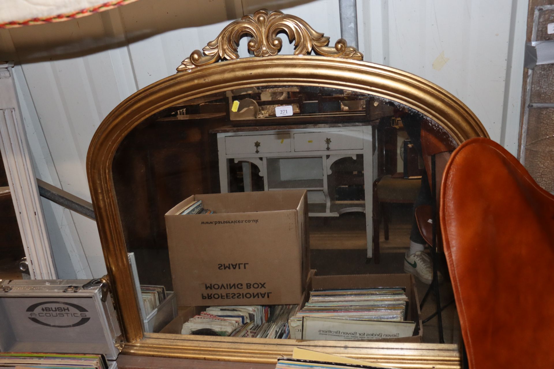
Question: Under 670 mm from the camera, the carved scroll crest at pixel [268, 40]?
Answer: no

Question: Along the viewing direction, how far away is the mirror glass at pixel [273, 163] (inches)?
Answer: 58.3 in

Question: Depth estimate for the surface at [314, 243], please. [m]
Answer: 1.520 m

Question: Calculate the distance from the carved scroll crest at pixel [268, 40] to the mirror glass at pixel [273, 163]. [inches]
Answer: 13.3 in

